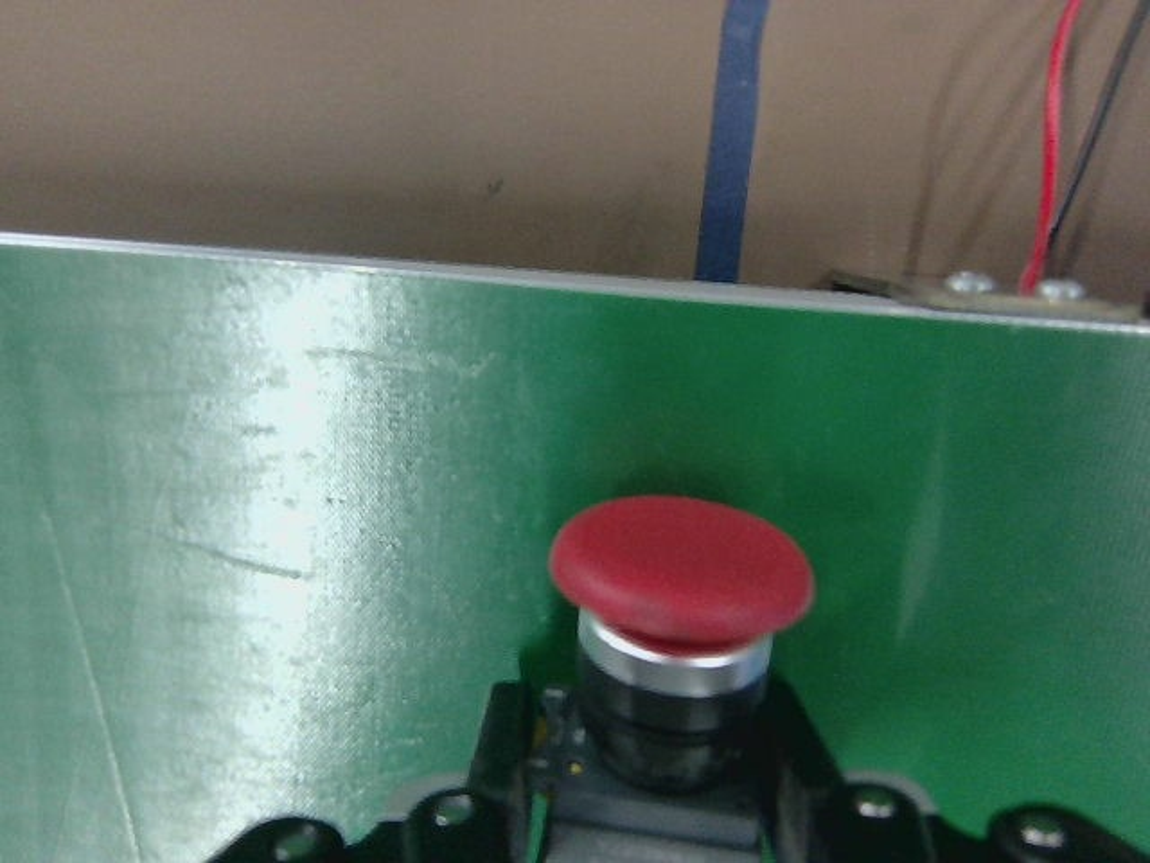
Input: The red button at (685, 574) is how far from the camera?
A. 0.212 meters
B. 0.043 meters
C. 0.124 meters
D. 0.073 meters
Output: C
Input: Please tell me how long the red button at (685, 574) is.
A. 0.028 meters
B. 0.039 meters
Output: B
